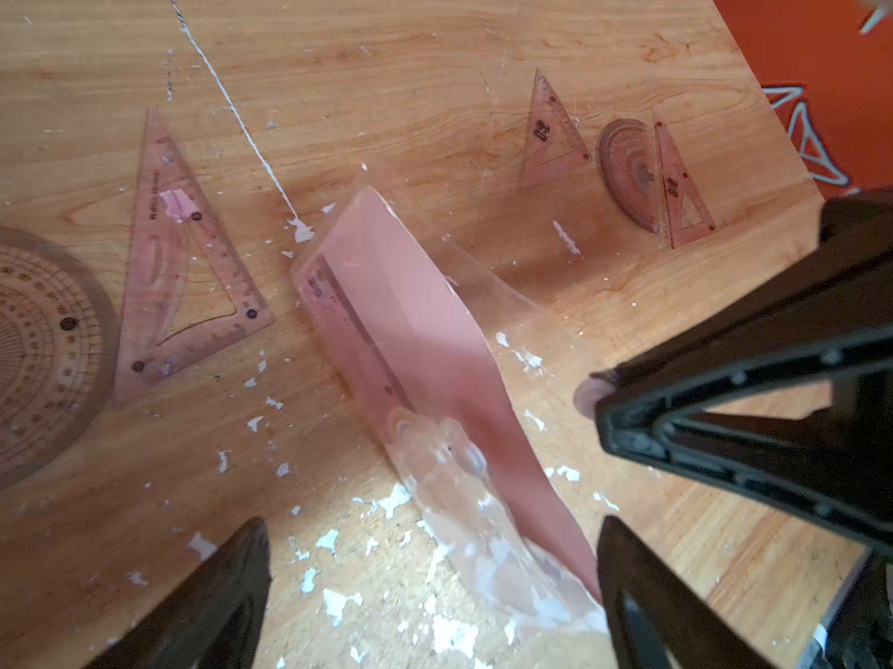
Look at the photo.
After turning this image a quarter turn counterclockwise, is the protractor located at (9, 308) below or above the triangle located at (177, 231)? below
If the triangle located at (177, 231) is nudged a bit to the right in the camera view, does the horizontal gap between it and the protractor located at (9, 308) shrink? no
